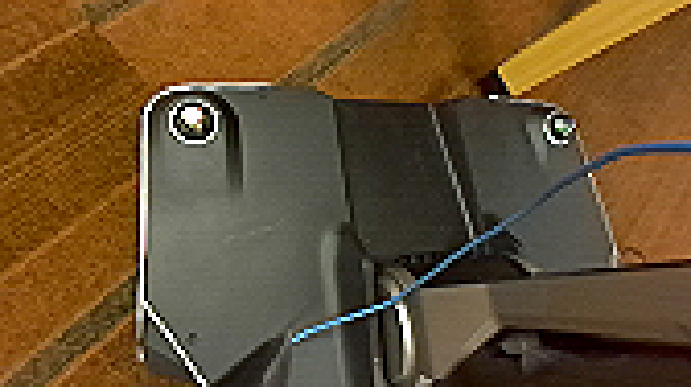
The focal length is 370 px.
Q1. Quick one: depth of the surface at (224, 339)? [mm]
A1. 377 mm

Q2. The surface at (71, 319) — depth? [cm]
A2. 60.9 cm

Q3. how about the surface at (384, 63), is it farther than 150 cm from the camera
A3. no

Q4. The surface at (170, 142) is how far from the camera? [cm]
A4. 41.6 cm

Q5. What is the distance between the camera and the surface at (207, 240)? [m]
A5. 0.402 m

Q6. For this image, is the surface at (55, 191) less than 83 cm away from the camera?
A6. yes

